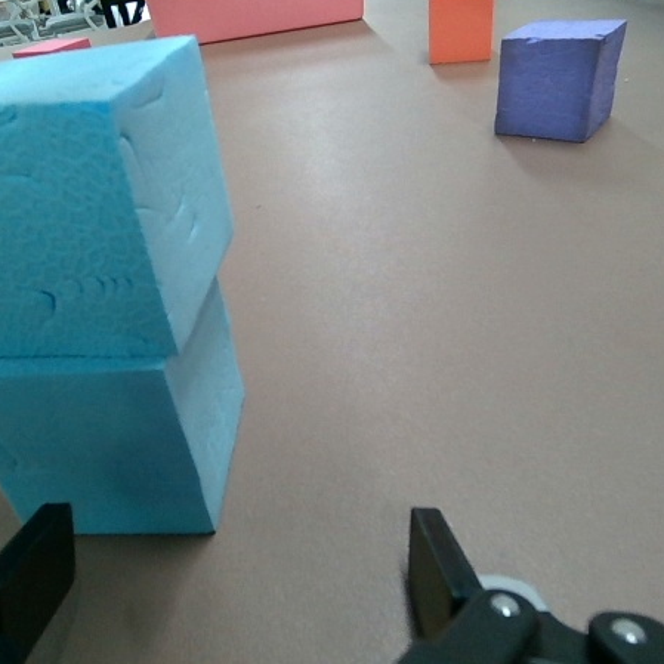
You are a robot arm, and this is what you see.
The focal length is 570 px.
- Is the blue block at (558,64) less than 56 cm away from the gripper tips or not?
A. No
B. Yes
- B.
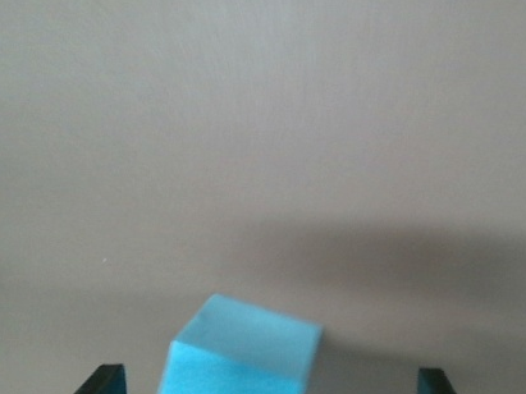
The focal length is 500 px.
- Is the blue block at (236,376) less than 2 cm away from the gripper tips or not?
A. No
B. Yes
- A.
